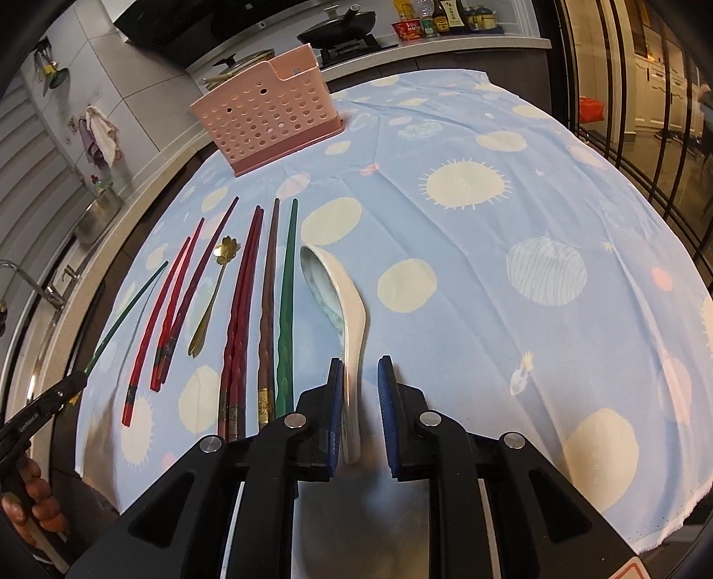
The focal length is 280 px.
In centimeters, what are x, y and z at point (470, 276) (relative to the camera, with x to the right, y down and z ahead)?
(5.9, -1.2, 13.9)

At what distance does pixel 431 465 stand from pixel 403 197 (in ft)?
0.593

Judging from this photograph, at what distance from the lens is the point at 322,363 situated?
0.460 ft

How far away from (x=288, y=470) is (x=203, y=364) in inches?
5.57

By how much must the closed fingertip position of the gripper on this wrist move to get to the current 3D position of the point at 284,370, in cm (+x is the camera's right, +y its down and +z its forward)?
(-4.0, 0.1, 1.2)

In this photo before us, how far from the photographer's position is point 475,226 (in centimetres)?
15.7

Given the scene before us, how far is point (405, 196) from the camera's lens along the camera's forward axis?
0.197m

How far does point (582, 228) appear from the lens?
12.9 cm

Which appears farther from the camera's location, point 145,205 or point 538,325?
point 145,205

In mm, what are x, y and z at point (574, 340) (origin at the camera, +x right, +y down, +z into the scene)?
(101, 19, 99)

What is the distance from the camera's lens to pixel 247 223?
0.848 ft

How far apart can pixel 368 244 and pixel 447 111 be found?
247 mm

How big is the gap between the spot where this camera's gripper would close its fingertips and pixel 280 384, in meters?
0.044

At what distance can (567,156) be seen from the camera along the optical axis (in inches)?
6.69

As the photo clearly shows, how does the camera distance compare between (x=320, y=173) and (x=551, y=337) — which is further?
(x=320, y=173)

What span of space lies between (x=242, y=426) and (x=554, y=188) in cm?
25.9

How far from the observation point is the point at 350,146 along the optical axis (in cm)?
28.6

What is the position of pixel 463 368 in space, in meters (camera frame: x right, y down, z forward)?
(0.046, 0.030, 0.113)

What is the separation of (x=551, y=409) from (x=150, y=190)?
2.834 ft

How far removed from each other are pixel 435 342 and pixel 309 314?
7.5cm

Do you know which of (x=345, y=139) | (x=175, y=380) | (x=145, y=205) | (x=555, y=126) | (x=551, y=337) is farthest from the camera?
(x=145, y=205)

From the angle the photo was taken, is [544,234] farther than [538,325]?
Yes

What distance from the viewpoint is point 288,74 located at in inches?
11.51

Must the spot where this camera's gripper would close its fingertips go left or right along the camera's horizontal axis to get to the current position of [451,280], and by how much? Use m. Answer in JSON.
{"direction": "right", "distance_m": 0.048}

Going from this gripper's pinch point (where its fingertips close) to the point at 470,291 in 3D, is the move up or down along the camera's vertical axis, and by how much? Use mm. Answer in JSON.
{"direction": "up", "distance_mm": 41}

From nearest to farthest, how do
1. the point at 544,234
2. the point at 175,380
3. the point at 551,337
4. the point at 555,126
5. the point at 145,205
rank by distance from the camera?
the point at 551,337 < the point at 544,234 < the point at 175,380 < the point at 555,126 < the point at 145,205

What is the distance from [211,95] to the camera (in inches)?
10.08
